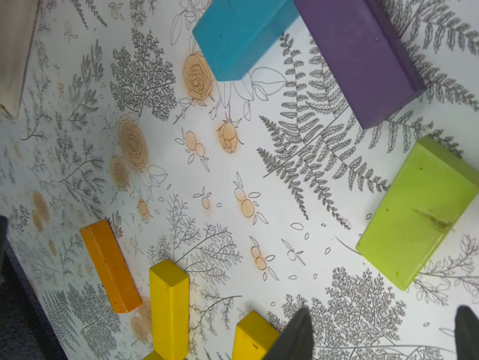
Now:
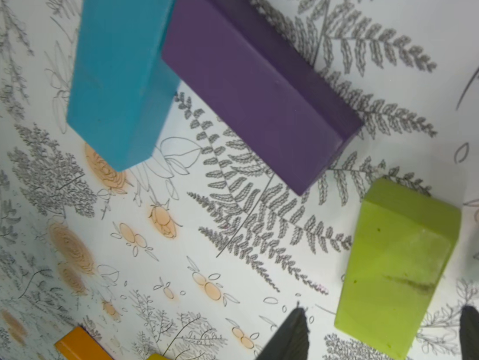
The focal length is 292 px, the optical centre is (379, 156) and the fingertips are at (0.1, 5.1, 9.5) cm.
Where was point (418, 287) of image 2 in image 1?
[437, 224]
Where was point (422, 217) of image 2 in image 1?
[454, 167]
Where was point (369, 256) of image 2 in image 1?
[406, 189]
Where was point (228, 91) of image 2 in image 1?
[337, 37]
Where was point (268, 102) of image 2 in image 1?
[365, 50]
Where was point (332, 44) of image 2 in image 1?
[420, 25]
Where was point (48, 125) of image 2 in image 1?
[161, 35]
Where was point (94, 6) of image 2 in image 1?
out of view
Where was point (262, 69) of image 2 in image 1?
[370, 25]
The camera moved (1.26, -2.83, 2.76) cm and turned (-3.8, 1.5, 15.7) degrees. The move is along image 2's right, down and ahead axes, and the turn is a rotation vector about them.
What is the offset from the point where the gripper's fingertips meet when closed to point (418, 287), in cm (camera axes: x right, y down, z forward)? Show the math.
Match in image 1: (437, 224)
Lens distortion: small
Corrected for the turn = (437, 224) rotated by (3.8, -1.5, -15.7) degrees = (442, 187)
Disparity in y = 187 − 287 = -100 px
Pixels from centre = 187 − 156 = 31 px
Depth = (focal length × move down − pixels from centre × move ahead) ÷ disparity = (292 × (-2.83) − 31 × 2.76) ÷ (-100) = (-826.36 − 85.56) ÷ (-100) = -911.92 ÷ (-100) = 9.1 cm
Right of the camera ≈ 1.2 cm
Down from the camera ≈ 3.8 cm
Offset = (right, down, depth) − fingertips = (1.2, 3.8, 9.1) − (0.1, 5.1, 9.5) = (1.1, -1.3, -0.4) cm
Is that point where the fingertips would close? maybe
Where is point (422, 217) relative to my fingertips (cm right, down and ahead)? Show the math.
Match in image 1: (454, 167)
Lens distortion: small
Corrected for the turn = (454, 167) rotated by (3.8, -1.5, -15.7) degrees = (444, 128)
Disparity in y = 128 − 217 = -89 px
Pixels from centre = 128 − 156 = -28 px
Depth = (focal length × move down − pixels from centre × move ahead) ÷ disparity = (292 × (-2.83) − (-28) × 2.76) ÷ (-89) = (-826.36 − (-77.28)) ÷ (-89) = -749.08 ÷ (-89) = 8.4 cm
Right of the camera ≈ 1.3 cm
Down from the camera ≈ 1.6 cm
Offset = (right, down, depth) − fingertips = (1.3, 1.6, 8.4) − (0.1, 5.1, 9.5) = (1.2, -3.5, -1.1) cm
Is that point where the fingertips would close? no
